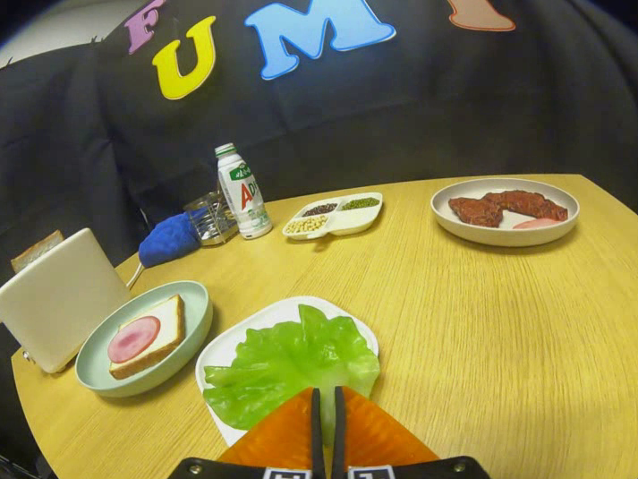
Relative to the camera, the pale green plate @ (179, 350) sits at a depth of 9 inches.
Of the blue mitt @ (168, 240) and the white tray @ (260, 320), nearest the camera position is the white tray.
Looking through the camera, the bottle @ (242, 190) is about 20 inches away.
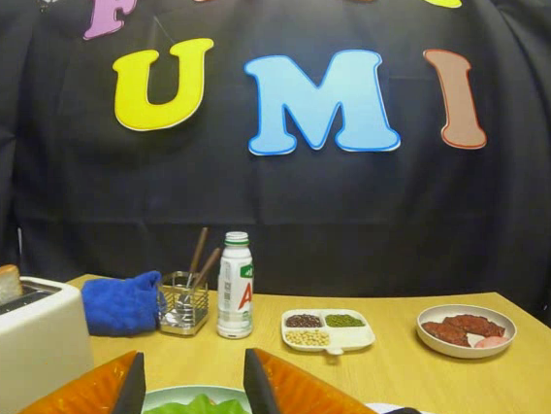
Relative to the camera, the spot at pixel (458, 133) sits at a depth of 28 inches.
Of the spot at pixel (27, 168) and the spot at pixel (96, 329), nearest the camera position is the spot at pixel (96, 329).
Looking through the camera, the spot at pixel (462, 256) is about 29 inches away.
